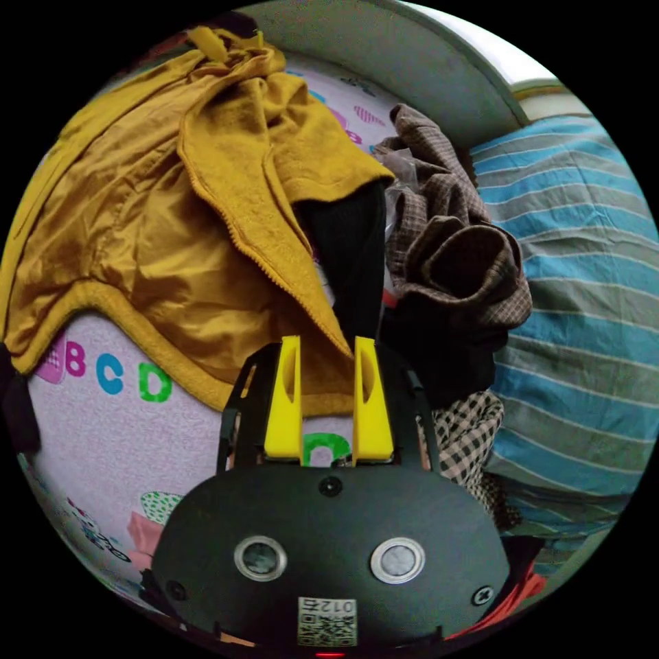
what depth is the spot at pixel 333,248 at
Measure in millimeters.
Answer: The camera is 160 mm from the spot at pixel 333,248.
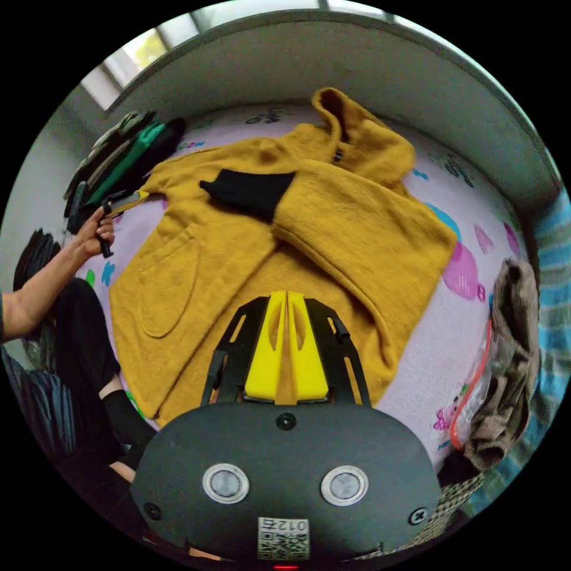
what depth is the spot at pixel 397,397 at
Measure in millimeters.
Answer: The camera is 163 mm from the spot at pixel 397,397.
